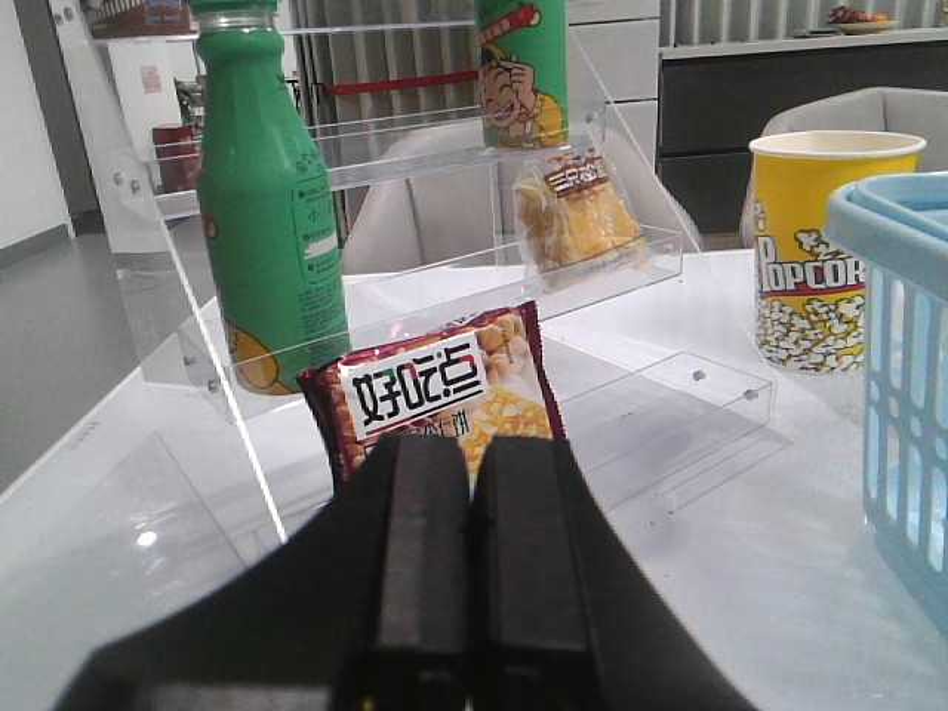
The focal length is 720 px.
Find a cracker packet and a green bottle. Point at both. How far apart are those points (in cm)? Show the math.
Cracker packet: at (440, 393), depth ~ 37.4 cm
Green bottle: at (267, 222), depth ~ 35.3 cm
Offset across the image ~ 11.8 cm
Depth offset = 37.4 - 35.3 = 2.1 cm
Straight-line distance = sqrt(offset across the image**2 + depth offset**2) = sqrt(11.8**2 + 2.1**2) = 12.0 cm
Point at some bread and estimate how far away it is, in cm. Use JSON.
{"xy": [578, 215], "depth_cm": 49.4}
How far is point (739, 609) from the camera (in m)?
0.358
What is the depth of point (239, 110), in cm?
34.4
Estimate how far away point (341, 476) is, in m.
0.354
